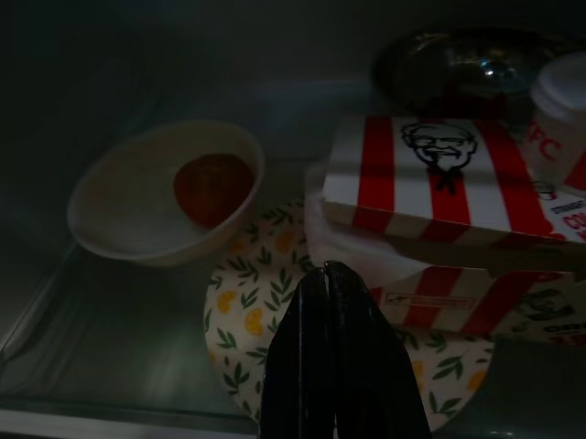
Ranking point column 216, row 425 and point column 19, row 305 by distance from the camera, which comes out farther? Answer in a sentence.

That's point column 19, row 305.

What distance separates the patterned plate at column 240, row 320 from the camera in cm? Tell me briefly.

Maybe 20.0 cm.

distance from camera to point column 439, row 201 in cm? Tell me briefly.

13.1 cm, roughly.

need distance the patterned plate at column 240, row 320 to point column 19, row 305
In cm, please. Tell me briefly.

About 15.0 cm apart.

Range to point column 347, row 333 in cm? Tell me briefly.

Approximately 7.3 cm.

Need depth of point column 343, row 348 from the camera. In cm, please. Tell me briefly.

About 7.0 cm.

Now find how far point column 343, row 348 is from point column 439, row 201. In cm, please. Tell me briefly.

Roughly 8.1 cm in a straight line.

